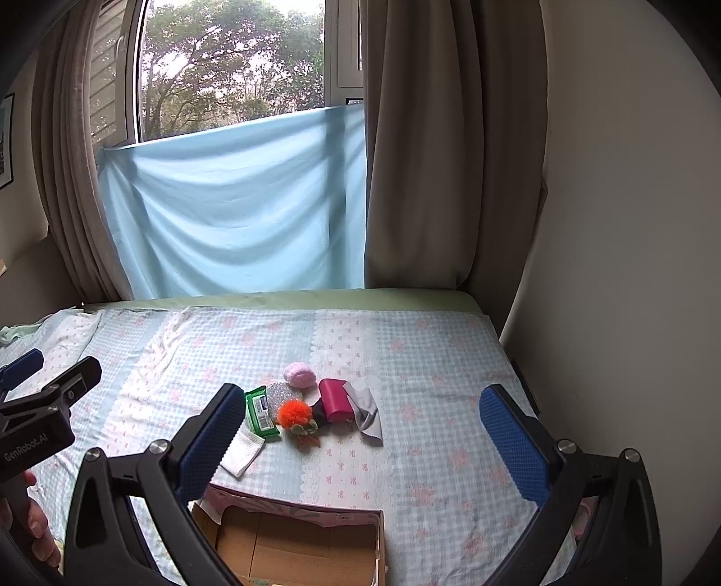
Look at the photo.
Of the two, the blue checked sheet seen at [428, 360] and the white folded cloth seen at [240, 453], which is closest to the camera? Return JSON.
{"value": "white folded cloth"}
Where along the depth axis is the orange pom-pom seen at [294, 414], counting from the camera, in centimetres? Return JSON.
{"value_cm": 51.9}
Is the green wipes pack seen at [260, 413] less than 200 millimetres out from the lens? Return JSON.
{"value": false}
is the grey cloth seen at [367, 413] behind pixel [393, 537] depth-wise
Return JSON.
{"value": true}
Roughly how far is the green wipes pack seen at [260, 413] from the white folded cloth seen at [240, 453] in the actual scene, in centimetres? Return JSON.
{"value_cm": 10.4}
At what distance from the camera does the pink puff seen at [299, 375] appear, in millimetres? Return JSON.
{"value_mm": 612}
